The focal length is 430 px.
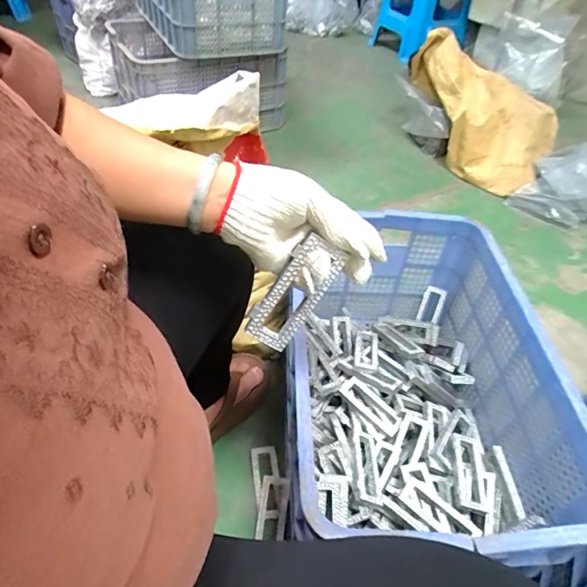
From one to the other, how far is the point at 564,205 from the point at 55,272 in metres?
1.551

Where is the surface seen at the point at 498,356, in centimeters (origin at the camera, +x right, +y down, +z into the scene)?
(33.0, 10.2, 69.9)

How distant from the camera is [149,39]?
1.438 m

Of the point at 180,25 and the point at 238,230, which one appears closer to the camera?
the point at 238,230

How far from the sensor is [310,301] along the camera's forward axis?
1.286ft

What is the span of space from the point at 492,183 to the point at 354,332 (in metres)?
0.824

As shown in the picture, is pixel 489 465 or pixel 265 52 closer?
pixel 489 465

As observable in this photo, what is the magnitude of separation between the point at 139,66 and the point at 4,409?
1.299m

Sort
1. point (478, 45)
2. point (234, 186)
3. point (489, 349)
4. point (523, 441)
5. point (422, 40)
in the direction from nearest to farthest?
point (234, 186), point (523, 441), point (489, 349), point (422, 40), point (478, 45)

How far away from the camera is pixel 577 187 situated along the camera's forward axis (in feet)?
4.481

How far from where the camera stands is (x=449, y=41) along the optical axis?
1270mm

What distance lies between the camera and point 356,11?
215.1cm

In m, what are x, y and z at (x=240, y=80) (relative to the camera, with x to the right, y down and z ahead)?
(-0.081, -0.329, 0.669)

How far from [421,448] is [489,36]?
2.106m

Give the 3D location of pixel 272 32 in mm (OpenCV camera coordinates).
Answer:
(-58, -729, 1214)

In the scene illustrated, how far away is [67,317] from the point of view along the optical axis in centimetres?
17.1

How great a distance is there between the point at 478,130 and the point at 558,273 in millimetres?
510

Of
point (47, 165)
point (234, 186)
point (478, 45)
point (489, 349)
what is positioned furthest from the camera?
point (478, 45)

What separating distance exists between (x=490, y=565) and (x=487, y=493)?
455 millimetres

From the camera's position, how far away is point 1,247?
15.4 centimetres

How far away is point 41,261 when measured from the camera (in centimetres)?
17.0

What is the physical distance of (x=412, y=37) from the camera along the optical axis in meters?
1.726
